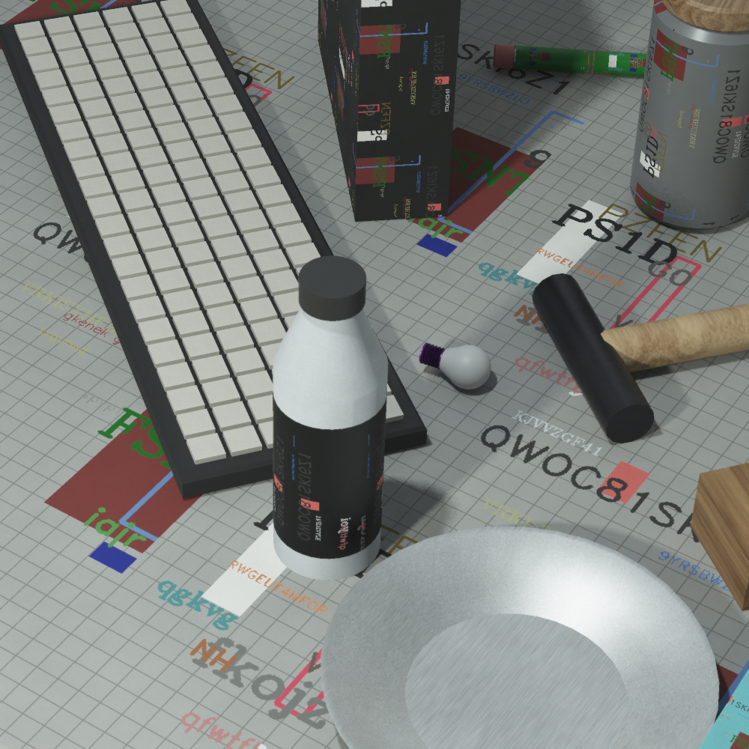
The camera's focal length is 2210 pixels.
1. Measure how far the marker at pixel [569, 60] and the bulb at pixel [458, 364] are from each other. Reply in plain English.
The distance is about 31 centimetres.
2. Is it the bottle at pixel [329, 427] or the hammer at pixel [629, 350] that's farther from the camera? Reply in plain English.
It would be the hammer.
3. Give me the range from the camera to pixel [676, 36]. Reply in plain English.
120 centimetres, roughly.
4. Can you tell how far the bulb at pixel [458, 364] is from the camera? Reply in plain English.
That's 116 centimetres.
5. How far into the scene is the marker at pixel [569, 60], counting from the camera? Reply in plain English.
I'd say 139 centimetres.
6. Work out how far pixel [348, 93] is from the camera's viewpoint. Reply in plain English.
It's about 127 centimetres away.
